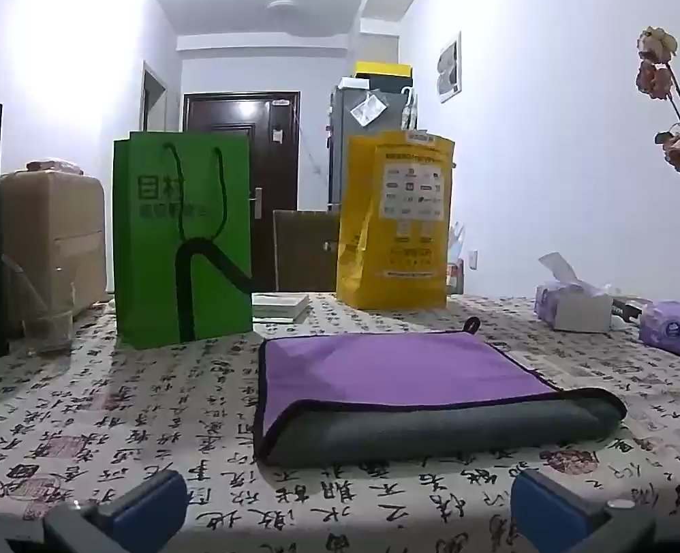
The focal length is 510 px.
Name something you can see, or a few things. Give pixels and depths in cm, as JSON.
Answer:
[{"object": "tabletop", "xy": [80, 426], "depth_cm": 35.9}, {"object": "green bag", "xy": [183, 235], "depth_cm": 62.0}, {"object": "folded purple towel", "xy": [407, 386], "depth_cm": 47.3}]

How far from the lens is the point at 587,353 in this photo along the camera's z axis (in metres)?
0.62

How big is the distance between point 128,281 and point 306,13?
4.21 m

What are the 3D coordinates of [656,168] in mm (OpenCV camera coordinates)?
(754, -287, 1041)

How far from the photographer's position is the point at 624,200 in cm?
118.3

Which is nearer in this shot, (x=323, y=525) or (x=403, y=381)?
(x=323, y=525)

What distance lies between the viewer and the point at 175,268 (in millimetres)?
618

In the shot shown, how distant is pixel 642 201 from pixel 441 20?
212.2cm

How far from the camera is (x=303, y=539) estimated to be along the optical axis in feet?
0.81

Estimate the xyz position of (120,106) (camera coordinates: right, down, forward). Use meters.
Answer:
(-1.467, -1.190, 3.101)

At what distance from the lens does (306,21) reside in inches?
169.39

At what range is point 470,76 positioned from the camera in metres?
2.32

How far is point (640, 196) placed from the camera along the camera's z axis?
1109mm

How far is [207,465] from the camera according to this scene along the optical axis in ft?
1.03

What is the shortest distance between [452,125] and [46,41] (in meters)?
2.57

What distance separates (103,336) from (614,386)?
2.102 feet

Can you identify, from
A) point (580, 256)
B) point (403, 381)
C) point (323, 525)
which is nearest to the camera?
point (323, 525)

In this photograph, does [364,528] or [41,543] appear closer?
[41,543]
